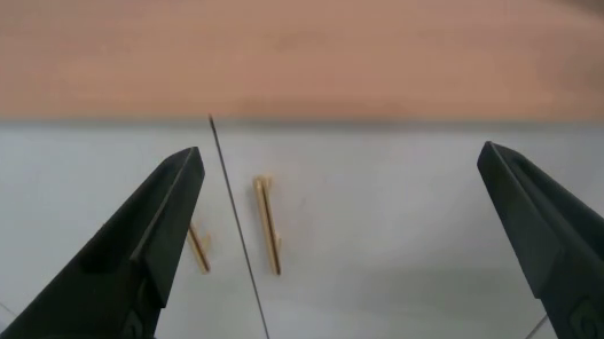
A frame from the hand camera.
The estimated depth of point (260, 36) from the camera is 36.5 cm.
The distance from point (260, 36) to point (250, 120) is 11.0 cm.
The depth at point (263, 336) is 63.7 cm.
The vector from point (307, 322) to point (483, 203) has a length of 34.8 cm.
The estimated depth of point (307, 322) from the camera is 58.5 cm.
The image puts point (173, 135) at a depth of 31.8 cm.
